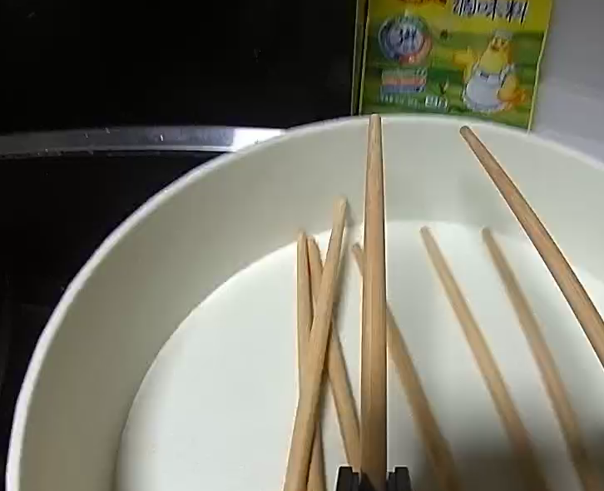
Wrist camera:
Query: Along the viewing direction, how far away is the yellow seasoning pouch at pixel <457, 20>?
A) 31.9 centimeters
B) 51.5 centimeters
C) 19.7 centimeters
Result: A
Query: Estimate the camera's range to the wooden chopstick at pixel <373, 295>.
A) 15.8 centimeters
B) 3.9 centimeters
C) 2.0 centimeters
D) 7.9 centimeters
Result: A
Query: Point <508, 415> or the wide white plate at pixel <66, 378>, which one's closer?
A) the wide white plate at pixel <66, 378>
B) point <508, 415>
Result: A
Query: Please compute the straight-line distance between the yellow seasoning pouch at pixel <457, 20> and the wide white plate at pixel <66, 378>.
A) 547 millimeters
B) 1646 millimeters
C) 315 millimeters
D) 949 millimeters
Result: C
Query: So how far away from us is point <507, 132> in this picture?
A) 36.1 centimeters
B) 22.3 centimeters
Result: B
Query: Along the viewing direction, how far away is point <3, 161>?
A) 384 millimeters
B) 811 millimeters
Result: A
